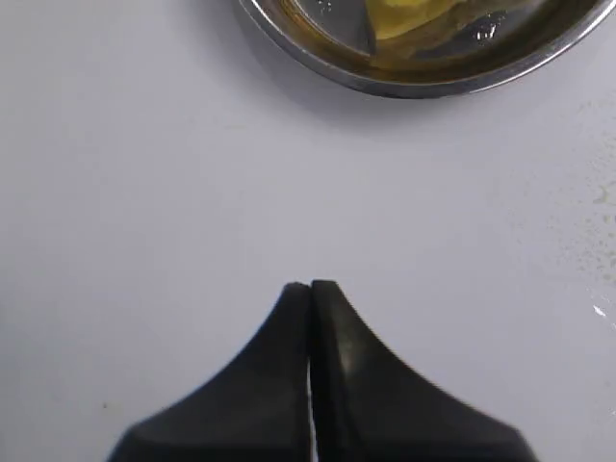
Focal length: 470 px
What is the depth value of the sponge at (x=404, y=19)?
A: 10.7 inches
B: 17.2 inches

A

depth of point (x=168, y=170)
A: 12.4 inches
B: 20.8 inches

A

Measure how far point (x=308, y=297) and the sponge at (x=404, y=19) are from each other.
A: 16.7 inches
B: 8.6 inches

B

How far into the scene is point (x=28, y=102), counting from the camera?
A: 12.8 inches
B: 27.8 inches

A

What's the 3D distance point (x=168, y=170) to point (x=598, y=413)?
A: 20.4 inches
B: 12.1 inches

B

Tell which is farther away: point (x=598, y=413) or point (x=349, y=369).
A: point (x=349, y=369)
B: point (x=598, y=413)

B

depth from camera for point (x=308, y=297)
A: 4.1 inches
B: 6.9 inches
C: 11.8 inches
D: 2.4 inches

A

